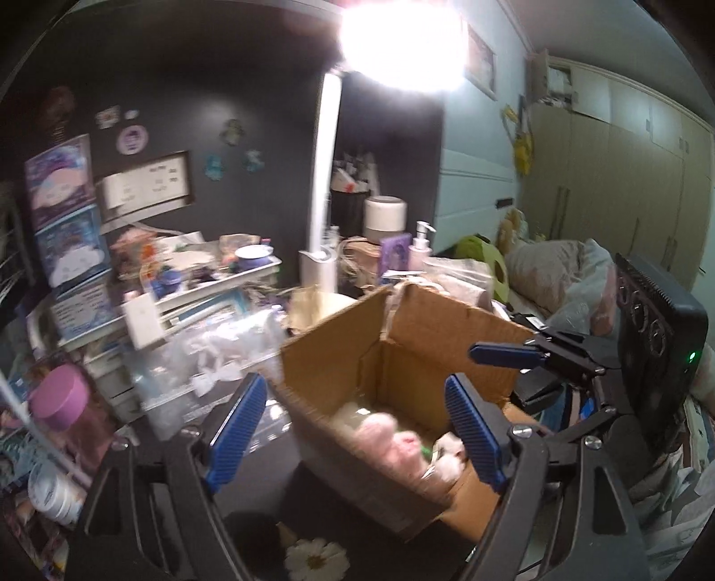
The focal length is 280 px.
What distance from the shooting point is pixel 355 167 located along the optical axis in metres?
0.574

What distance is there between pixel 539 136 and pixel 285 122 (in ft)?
8.324

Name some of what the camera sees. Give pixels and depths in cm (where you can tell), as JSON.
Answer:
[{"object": "pink plush", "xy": [396, 443], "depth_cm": 21.5}, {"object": "pink-lidded jar", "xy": [67, 398]}]

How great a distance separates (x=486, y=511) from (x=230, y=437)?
17.4cm

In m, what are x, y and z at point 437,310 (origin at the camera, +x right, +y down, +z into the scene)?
(0.081, 0.009, 0.265)

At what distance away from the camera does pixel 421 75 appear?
30.0cm

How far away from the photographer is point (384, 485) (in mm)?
146

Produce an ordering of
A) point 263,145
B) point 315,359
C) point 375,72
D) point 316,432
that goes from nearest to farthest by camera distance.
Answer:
point 316,432 < point 315,359 < point 375,72 < point 263,145

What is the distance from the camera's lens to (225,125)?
376mm

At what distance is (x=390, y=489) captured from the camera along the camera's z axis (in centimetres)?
14.4

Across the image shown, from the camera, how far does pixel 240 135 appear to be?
40.5 cm

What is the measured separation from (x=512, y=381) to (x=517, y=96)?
229.7cm

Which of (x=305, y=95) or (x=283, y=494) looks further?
(x=305, y=95)

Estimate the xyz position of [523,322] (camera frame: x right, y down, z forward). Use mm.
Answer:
(281, 35, 399)

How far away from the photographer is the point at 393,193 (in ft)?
1.976

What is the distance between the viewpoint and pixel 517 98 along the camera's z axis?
1385 millimetres

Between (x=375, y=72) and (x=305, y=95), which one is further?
(x=305, y=95)
